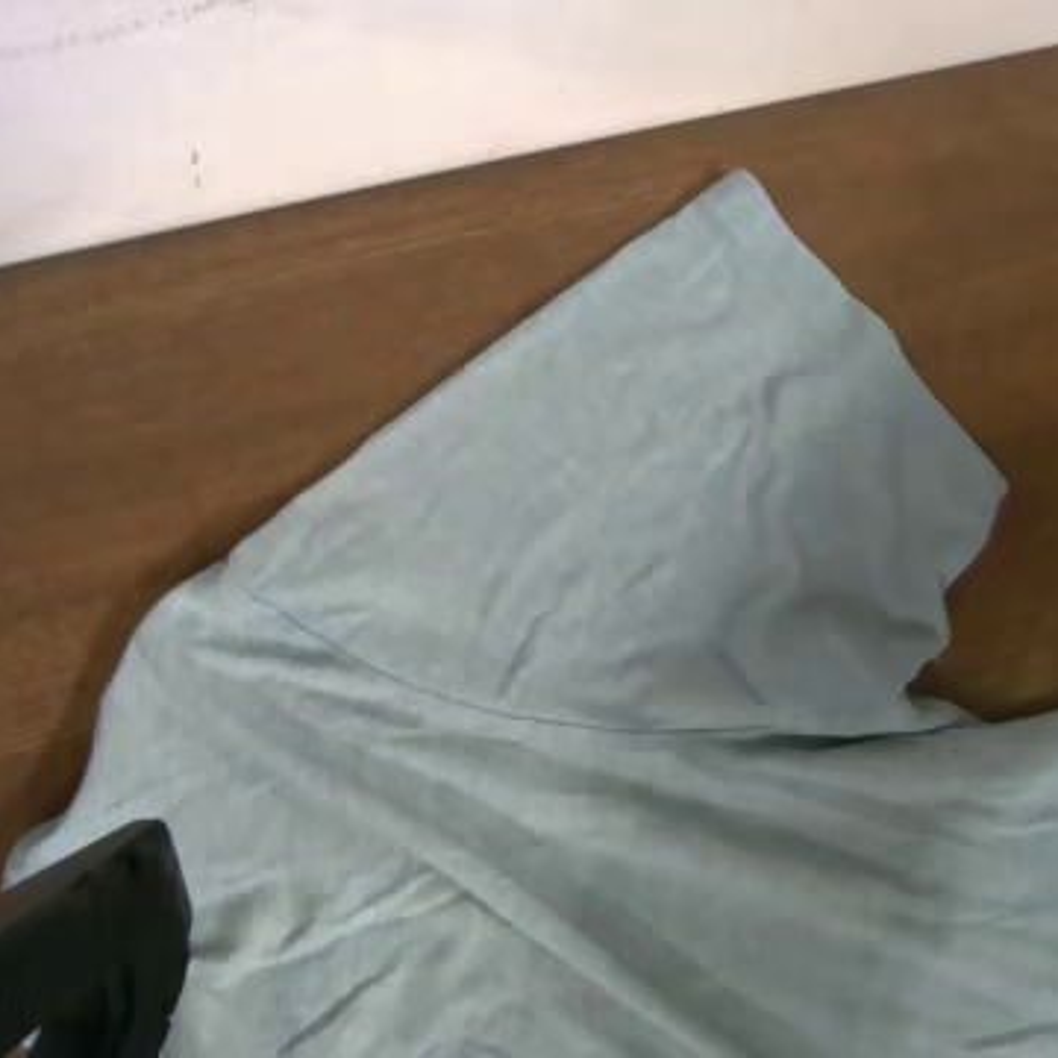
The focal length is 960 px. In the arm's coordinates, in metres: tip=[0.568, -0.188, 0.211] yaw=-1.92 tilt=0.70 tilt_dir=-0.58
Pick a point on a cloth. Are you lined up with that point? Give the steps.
Cloth: pixel (539, 759)
Going straight down, the gripper lands at: (522, 786)
Gap right in the image ~ 0.005 m
Gap up in the image ~ 0.008 m
Image right, in the arm's axes = (cos(yaw), sin(yaw)) = (cos(-1.92), sin(-1.92)) = (-0.342, -0.940)
Image up, in the arm's axes = (-sin(yaw), cos(yaw)) = (0.940, -0.342)
Move = gap right * image right + gap up * image up = 0.005 * (-0.342, -0.940) + 0.008 * (0.940, -0.342) = (0.006, -0.007) m
New position = tip + move = (0.568, -0.188) + (0.006, -0.007) = (0.574, -0.195) m
Length of the move = sqrt(0.006**2 + (-0.007)**2) = 0.009 m
Lined up (within 0.02 m)? 0.009 < 0.02, so yes
